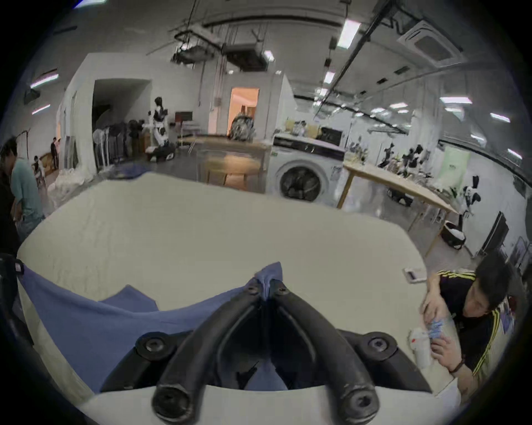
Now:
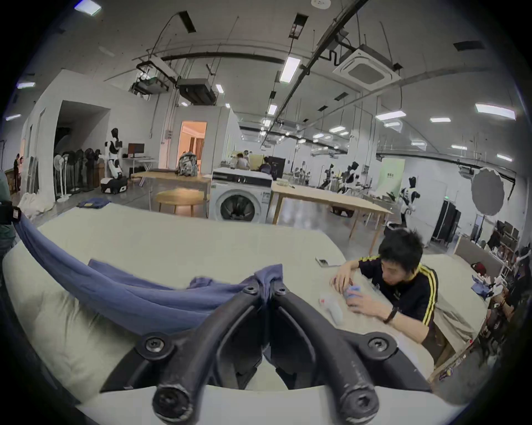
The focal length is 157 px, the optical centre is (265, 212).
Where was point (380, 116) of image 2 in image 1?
[444, 99]
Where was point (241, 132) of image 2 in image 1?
[294, 100]
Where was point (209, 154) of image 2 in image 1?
[262, 122]
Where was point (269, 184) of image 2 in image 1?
[341, 156]
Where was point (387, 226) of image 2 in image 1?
[445, 225]
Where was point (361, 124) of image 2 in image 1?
[425, 104]
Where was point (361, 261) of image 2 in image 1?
[441, 276]
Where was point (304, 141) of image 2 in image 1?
[361, 115]
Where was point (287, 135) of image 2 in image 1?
[343, 107]
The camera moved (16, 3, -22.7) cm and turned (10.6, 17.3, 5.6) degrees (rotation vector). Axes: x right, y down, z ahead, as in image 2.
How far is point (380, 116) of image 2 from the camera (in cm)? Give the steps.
Same point in image 1: (444, 99)
Lens distortion: too large to triangulate
Depth ≈ 359.5 cm
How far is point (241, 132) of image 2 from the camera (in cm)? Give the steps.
Same point in image 1: (294, 100)
Lens distortion: too large to triangulate
Depth ≈ 677.7 cm
